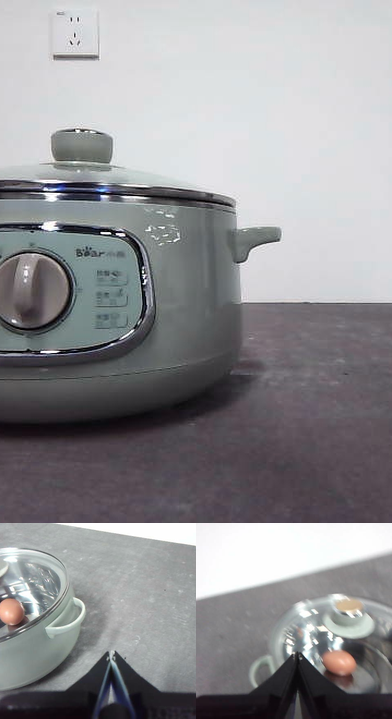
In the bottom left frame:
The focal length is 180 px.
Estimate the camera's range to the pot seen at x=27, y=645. ~25.1 centimeters
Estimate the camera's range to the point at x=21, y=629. ~23.8 centimeters
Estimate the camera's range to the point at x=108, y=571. ~55.3 centimeters
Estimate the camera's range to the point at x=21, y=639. ~24.2 centimeters
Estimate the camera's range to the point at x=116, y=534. ~72.6 centimeters
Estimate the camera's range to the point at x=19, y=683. ~29.0 centimeters
